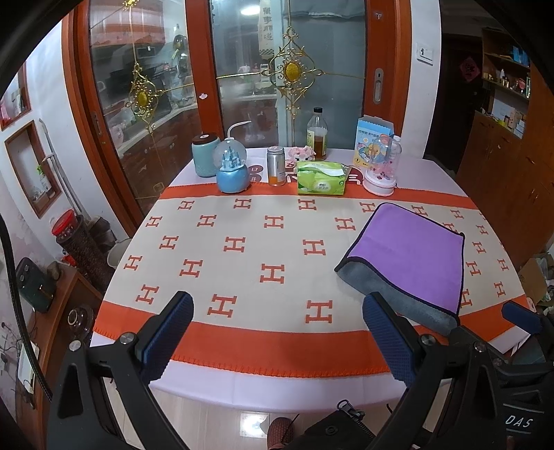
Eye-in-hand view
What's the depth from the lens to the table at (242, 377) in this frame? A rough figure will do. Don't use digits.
two hundred seventy-five millimetres
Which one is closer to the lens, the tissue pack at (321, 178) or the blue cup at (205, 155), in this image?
the tissue pack
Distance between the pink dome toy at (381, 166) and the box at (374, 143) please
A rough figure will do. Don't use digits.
sixty-eight millimetres
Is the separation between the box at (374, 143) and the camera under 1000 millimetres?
yep
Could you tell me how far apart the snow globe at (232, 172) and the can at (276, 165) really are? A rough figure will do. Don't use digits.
one hundred twenty-five millimetres
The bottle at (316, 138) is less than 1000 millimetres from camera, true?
yep
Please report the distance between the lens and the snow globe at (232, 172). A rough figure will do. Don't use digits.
five hundred seventy-two millimetres
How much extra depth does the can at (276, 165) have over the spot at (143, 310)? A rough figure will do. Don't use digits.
two hundred thirty-eight millimetres
